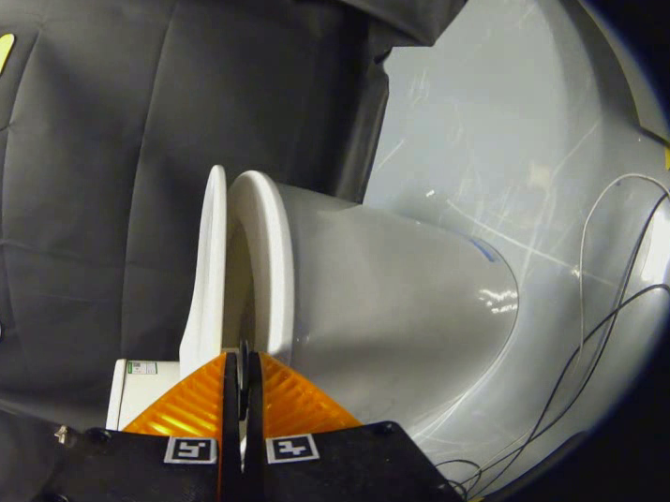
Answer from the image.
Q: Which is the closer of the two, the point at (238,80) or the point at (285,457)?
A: the point at (285,457)
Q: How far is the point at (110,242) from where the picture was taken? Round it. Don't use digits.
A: fifty-seven centimetres
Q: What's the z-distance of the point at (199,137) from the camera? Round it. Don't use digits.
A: fifty-eight centimetres
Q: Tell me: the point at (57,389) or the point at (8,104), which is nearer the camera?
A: the point at (8,104)
